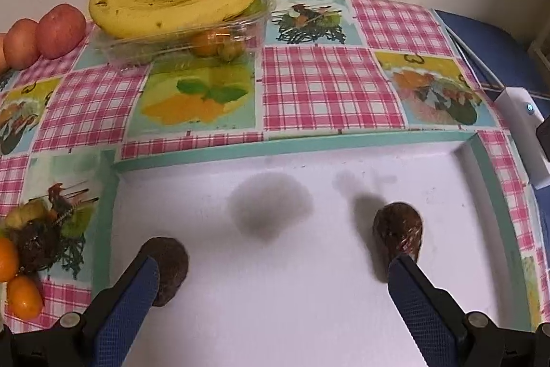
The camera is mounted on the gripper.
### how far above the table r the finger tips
Around 55 mm.

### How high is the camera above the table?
Around 185 mm.

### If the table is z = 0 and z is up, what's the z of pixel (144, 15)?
Around 68 mm.

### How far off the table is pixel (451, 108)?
Around 0 mm.

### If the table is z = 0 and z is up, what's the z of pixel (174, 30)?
Around 52 mm.

